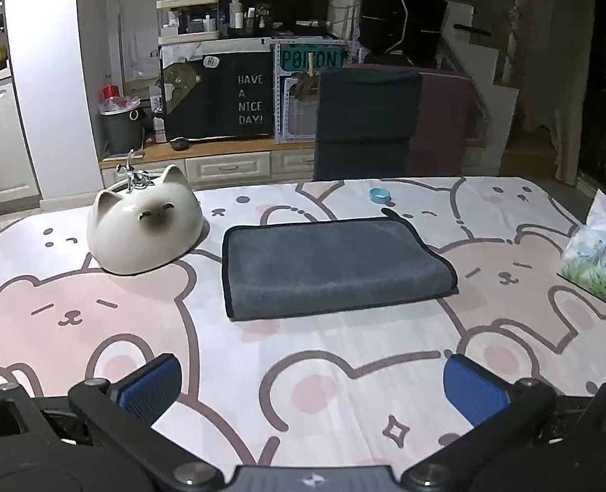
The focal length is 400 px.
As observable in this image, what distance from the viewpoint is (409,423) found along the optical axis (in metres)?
0.358

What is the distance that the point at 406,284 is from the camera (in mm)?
495

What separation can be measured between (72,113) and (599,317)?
2329mm

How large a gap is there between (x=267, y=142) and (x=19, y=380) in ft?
6.618

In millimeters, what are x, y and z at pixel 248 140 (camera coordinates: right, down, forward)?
(-315, -611, 2241)

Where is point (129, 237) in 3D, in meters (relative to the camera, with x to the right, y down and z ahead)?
(-0.231, -0.013, 0.496)

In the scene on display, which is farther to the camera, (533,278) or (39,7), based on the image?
(39,7)

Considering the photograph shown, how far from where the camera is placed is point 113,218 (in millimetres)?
488

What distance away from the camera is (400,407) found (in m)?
0.374

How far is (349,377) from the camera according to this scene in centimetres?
40.4

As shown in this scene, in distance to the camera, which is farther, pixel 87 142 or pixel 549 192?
pixel 549 192

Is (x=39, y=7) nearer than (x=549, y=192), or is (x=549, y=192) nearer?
(x=39, y=7)

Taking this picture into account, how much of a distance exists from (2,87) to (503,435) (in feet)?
8.194

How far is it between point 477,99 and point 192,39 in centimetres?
173.6

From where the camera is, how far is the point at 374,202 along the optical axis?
0.705 meters

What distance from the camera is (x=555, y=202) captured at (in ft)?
2.478

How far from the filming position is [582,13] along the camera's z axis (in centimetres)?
204.1

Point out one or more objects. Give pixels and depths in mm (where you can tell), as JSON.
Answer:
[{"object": "small blue ring", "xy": [380, 196]}, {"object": "grey towel", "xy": [332, 268], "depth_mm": 531}, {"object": "dark chair", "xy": [367, 122], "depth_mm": 1332}, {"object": "white cat-shaped ceramic basin", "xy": [146, 228], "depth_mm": 503}, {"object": "bear-print tablecloth", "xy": [101, 319], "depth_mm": 456}]
